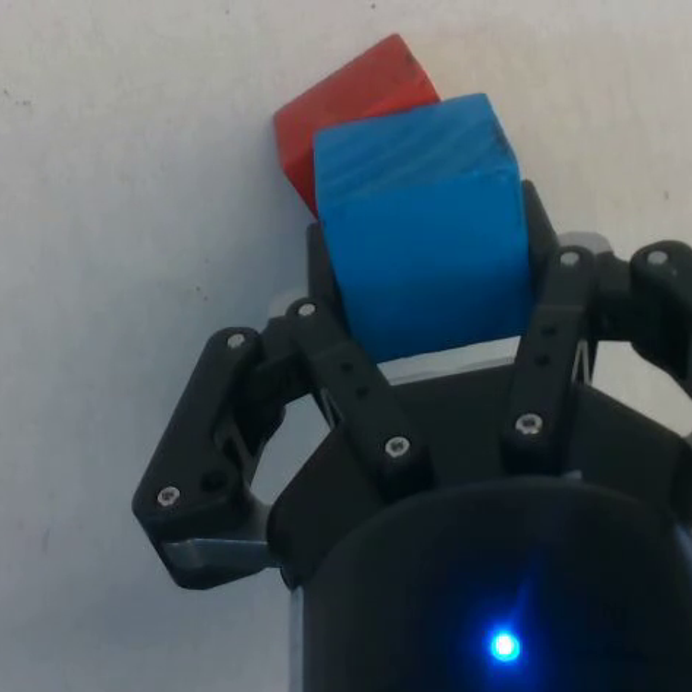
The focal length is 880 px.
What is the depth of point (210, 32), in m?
0.283
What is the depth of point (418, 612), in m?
0.110
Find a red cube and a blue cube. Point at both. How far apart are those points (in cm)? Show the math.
Red cube: at (384, 81), depth ≈ 26.0 cm
Blue cube: at (413, 215), depth ≈ 19.3 cm
Difference in the image plane ≈ 5.0 cm
Depth difference = 26.0 − 19.3 = 6.7 cm
Straight-line distance = √(difference in the image plane² + depth difference²) = √(5.0² + 6.7²) = 8.4 cm
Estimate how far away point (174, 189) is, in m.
0.310
